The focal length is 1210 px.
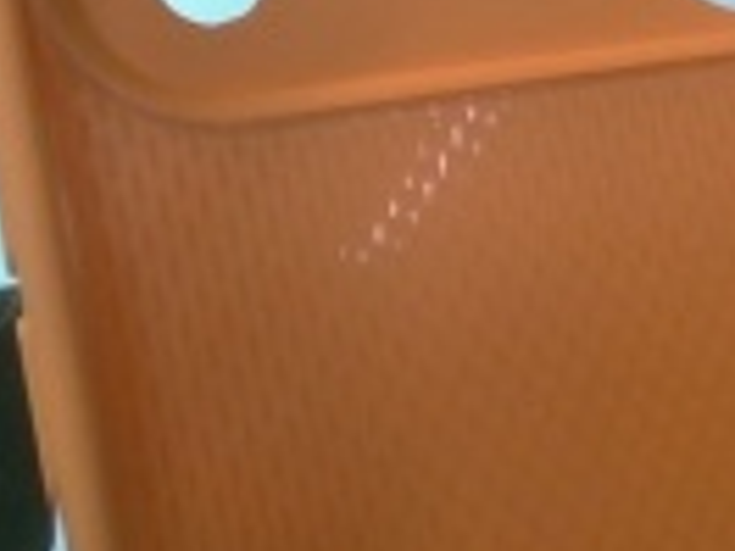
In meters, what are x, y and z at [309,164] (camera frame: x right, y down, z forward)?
(-0.004, -0.007, 0.078)

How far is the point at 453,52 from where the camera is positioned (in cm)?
8.1

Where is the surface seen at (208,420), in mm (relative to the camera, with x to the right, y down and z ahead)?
(-10, 9, 76)

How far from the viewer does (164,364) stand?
75 millimetres

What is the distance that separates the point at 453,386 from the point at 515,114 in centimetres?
1.9

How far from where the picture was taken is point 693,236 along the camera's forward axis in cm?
8.1

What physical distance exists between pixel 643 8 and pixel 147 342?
41 mm

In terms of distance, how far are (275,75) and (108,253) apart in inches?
0.62

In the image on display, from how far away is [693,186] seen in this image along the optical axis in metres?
0.082

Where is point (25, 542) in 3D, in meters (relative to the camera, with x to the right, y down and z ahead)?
(-0.025, 0.020, 0.090)

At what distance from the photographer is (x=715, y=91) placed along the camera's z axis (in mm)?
83

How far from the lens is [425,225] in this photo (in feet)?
0.259

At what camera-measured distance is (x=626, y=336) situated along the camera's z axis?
80 mm

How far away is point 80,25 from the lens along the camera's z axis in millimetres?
77

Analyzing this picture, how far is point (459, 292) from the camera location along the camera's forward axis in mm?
79
